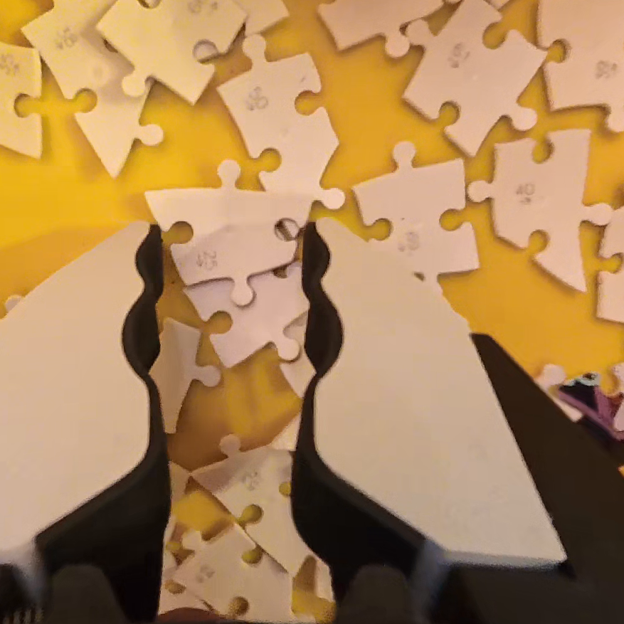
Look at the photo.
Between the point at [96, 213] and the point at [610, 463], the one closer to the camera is the point at [610, 463].
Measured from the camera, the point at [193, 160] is 0.136 metres away.
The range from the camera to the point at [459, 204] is 0.146 metres.
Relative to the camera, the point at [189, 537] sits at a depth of 0.154 metres.
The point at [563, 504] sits 0.073 metres from the camera.
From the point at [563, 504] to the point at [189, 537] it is 0.109 metres.
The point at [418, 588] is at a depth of 0.068 metres.
